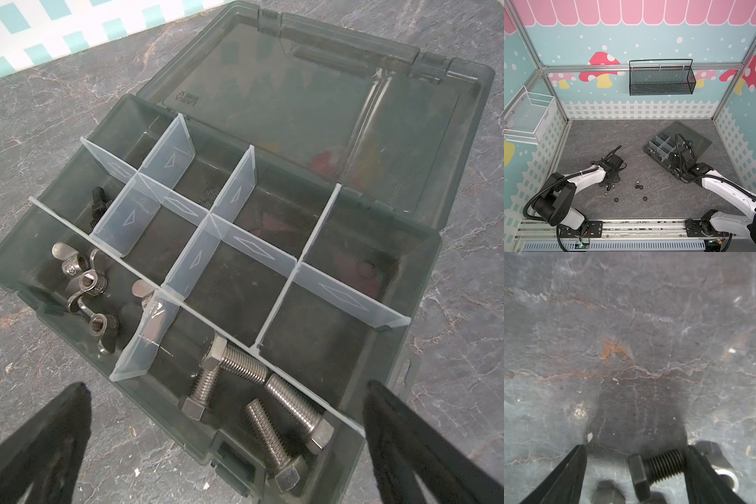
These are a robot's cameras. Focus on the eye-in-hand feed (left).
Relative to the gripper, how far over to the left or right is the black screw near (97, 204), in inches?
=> 4.8 to the left
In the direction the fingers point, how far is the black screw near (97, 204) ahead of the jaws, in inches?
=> 7.9
